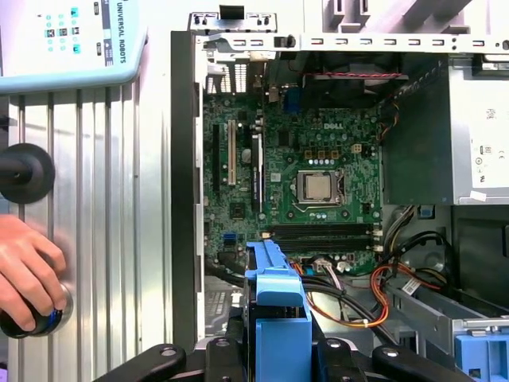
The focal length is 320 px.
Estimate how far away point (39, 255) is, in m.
0.40
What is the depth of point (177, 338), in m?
0.26
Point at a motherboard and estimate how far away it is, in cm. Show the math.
Location: (292, 175)
Opposite edges: (289, 257), (294, 110)
Span in the image = √((294 − 289)² + (257 − 110)²) = 147 px
Physical span ≈ 19.9 cm
Depth = focal length × physical span ÷ span in the image = 320 × 19.9 ÷ 147 = 43.3 cm
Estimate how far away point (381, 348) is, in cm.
10.8
